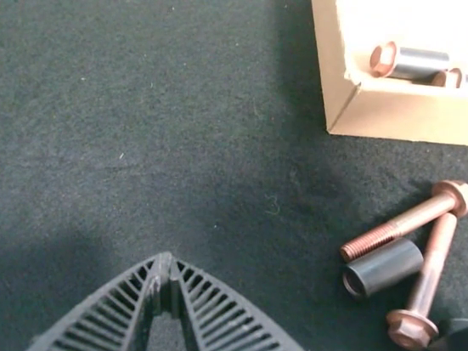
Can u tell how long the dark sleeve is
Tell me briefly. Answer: Approximately 37 mm.
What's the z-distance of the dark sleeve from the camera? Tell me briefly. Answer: About 169 mm from the camera.
